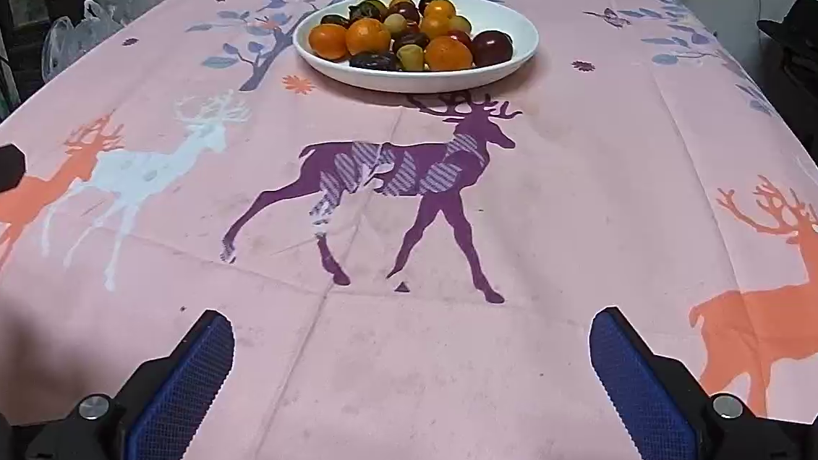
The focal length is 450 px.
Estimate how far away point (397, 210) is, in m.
0.28
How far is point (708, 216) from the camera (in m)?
0.26
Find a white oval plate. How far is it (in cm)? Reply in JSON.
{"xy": [484, 14], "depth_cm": 50.7}
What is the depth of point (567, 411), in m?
0.18
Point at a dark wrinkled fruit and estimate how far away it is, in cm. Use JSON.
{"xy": [372, 59], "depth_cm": 38.5}
